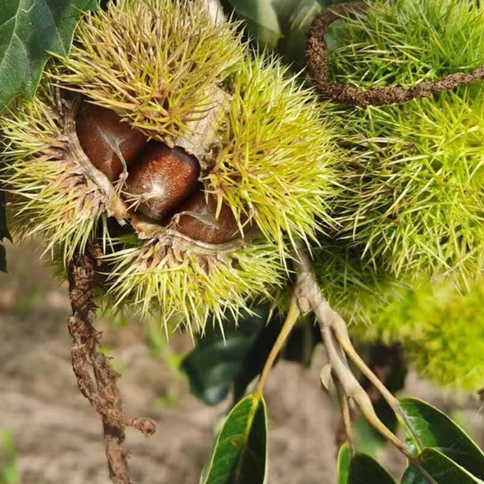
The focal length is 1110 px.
width across the green spiny husk at pixel [162, 105]:
8.2 centimetres
